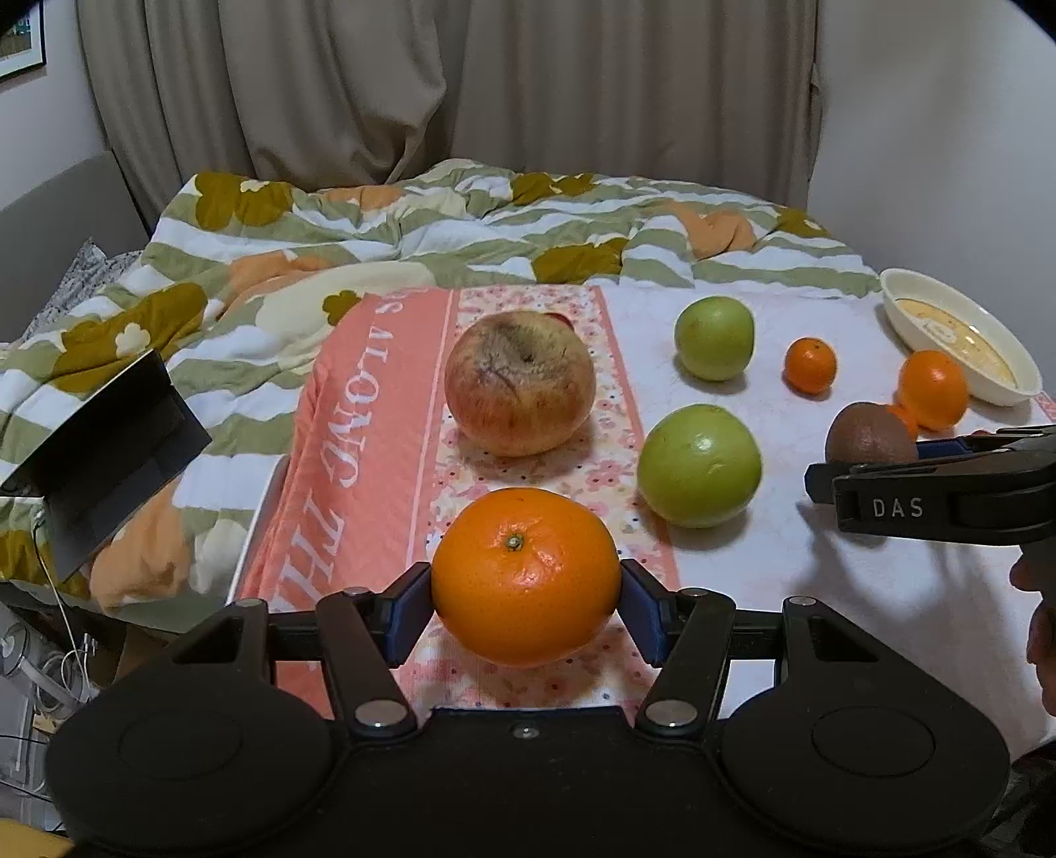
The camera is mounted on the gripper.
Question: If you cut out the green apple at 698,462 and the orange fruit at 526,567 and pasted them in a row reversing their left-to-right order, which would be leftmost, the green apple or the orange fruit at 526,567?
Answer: the green apple

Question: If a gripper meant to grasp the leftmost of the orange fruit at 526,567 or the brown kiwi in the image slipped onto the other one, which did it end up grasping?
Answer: the brown kiwi

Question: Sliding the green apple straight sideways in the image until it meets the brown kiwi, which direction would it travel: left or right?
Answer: right

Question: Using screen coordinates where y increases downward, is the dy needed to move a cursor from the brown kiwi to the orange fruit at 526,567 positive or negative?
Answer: positive

